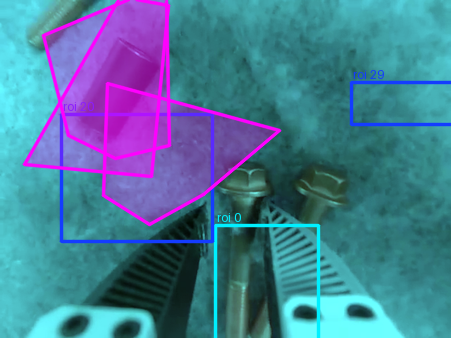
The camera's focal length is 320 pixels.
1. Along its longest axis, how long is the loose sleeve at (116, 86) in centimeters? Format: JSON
{"estimate_cm": 3.4}
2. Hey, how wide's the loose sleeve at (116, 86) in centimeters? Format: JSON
{"estimate_cm": 1.8}
